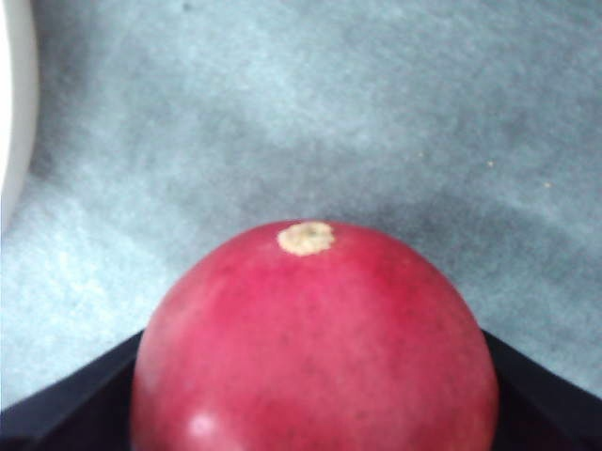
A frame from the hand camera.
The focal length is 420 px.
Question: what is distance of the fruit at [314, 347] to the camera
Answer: Around 6.8 cm.

